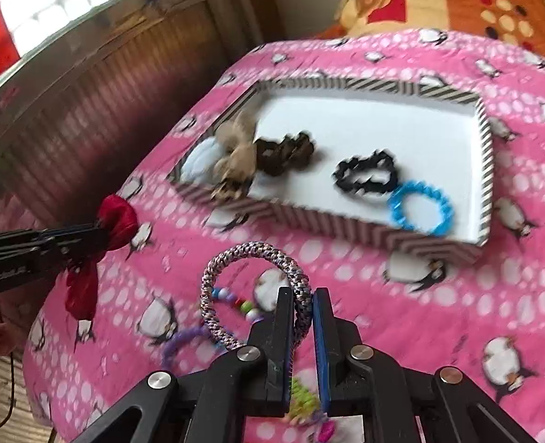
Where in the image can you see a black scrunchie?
[366,173]

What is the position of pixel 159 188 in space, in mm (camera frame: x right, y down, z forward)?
(-154, -44, 370)

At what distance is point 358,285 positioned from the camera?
212 mm

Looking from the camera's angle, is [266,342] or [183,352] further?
[183,352]

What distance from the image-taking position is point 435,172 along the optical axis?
0.251 m

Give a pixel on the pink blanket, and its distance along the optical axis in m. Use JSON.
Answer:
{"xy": [527, 289], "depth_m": 0.156}

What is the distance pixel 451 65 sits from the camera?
0.329 meters

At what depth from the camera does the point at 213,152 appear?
0.309 meters

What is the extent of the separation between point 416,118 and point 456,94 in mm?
63

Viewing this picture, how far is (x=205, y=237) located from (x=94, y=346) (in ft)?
0.580

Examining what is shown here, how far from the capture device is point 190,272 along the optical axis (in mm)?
270

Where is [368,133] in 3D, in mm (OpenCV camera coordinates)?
(111, -104, 313)

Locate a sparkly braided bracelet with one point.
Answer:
(247, 261)

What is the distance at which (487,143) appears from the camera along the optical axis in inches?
8.34

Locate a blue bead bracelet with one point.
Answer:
(422,208)

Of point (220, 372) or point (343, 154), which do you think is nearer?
point (220, 372)

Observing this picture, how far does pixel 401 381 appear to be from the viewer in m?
0.057

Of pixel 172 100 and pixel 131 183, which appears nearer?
pixel 131 183

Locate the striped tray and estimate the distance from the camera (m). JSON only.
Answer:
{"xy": [341, 226], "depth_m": 0.225}

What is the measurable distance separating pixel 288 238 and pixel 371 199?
0.085 meters

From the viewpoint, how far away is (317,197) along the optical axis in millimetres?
277

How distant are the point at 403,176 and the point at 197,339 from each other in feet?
0.800
